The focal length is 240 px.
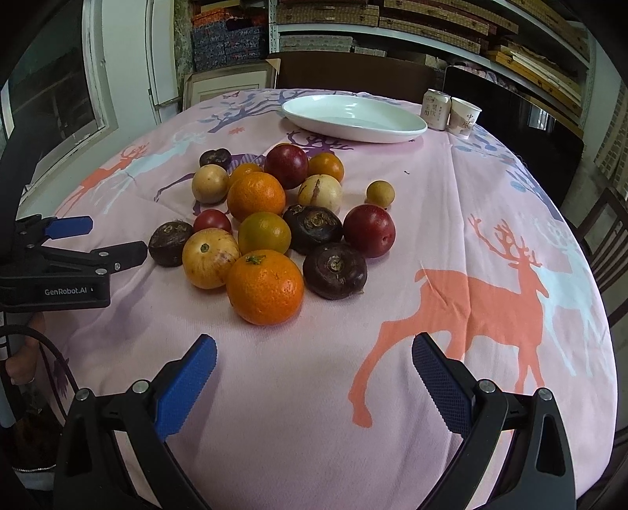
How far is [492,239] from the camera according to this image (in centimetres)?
20.2

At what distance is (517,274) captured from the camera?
0.173 metres

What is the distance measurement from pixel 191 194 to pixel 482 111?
1.282 metres

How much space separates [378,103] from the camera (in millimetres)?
422

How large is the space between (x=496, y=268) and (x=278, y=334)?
19.6cm

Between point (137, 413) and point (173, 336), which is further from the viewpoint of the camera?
point (173, 336)

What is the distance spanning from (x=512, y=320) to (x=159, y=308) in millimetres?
268

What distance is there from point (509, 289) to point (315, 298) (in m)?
0.171

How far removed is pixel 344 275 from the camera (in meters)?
0.148

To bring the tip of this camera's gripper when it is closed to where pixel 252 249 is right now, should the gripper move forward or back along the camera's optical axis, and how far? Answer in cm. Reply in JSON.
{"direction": "forward", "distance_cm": 2.4}

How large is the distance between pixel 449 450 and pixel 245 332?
13.8cm

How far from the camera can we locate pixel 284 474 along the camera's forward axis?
0.274ft

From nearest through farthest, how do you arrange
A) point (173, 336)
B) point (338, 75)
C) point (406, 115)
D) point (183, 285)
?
point (173, 336), point (183, 285), point (406, 115), point (338, 75)

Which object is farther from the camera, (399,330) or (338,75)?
(338,75)

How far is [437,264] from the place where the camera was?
17.6cm

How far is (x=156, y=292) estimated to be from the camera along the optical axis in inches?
6.04

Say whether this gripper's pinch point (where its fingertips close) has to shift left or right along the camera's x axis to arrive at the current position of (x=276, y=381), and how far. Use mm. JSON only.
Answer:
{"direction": "left", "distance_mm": 22}

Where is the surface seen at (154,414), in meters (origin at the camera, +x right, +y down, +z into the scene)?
(-0.051, 0.047, 0.053)

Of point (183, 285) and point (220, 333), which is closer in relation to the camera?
point (220, 333)

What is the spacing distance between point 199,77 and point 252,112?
3.847ft

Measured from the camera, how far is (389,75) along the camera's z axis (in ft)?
2.908

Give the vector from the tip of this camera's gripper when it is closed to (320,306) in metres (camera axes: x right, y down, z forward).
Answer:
(0.002, -0.012, 0.022)

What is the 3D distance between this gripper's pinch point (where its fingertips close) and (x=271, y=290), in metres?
0.035

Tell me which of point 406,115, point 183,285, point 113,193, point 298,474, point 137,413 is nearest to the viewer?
point 137,413

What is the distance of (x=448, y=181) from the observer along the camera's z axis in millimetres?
268

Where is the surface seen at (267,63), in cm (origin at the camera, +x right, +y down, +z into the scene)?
(-26.0, -109.8, 94.0)

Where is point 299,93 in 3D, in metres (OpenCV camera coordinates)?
(-0.044, -0.490, 0.552)
